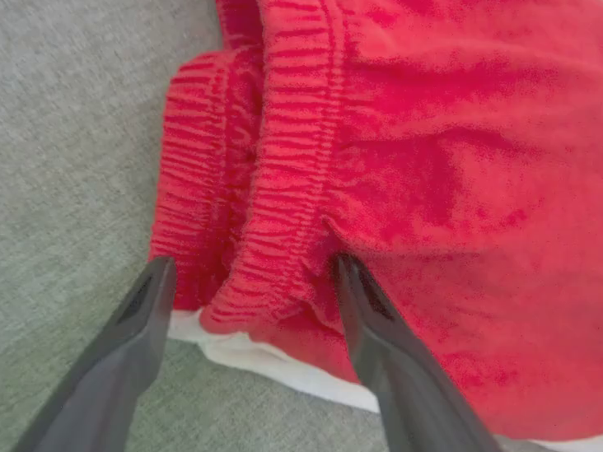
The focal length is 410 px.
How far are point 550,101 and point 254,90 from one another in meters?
0.07

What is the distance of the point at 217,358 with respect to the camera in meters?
0.12

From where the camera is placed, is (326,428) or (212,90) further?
(326,428)

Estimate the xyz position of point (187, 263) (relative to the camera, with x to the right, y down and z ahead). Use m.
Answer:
(-0.032, 0.010, 0.109)

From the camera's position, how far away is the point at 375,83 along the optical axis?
0.10 metres

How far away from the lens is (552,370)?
123 mm

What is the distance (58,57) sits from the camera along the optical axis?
0.355 feet

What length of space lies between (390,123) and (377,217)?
0.074 feet

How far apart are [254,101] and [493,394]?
0.10 meters

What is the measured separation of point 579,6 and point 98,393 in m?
0.15

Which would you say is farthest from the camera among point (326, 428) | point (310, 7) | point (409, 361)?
point (326, 428)

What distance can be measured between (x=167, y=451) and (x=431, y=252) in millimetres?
92

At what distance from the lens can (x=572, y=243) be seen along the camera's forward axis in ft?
0.35

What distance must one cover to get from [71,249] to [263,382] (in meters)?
0.07

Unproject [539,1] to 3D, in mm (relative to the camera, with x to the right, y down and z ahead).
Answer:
(63, -60, 115)

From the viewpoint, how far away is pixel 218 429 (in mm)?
117

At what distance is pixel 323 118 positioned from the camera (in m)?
0.10

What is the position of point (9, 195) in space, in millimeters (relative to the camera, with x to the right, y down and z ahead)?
(-80, -9, 99)

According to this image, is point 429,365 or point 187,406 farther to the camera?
point 187,406

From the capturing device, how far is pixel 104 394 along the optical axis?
0.204ft

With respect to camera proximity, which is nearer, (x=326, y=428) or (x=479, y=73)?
(x=479, y=73)

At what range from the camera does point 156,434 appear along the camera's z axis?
10.9cm

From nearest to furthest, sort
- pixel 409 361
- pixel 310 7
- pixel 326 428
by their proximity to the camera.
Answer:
1. pixel 409 361
2. pixel 310 7
3. pixel 326 428
